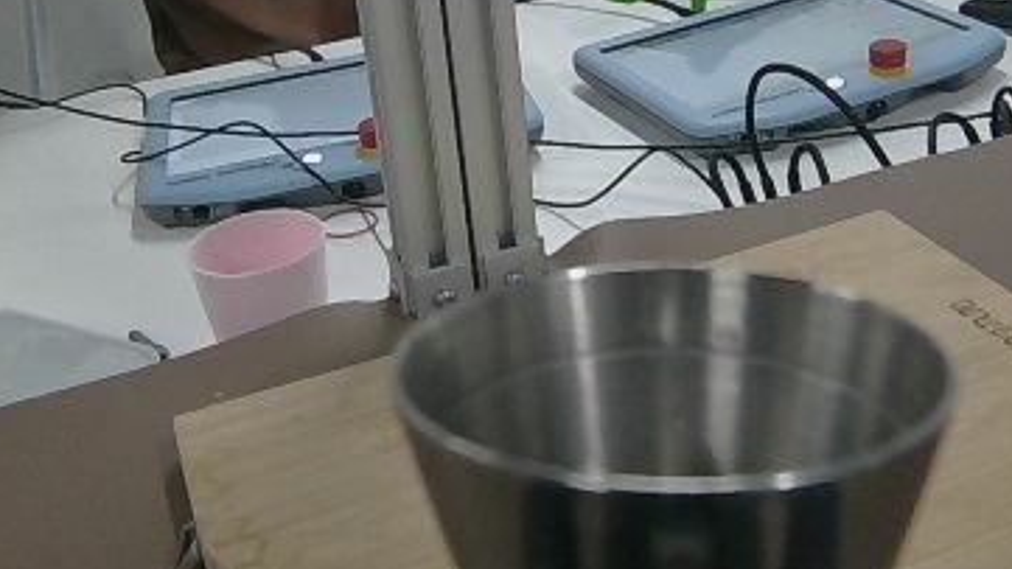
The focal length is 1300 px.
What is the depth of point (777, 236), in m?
0.624
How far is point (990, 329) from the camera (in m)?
0.513
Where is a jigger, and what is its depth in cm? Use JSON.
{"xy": [651, 559], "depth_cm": 15.7}
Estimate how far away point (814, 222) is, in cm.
63.6
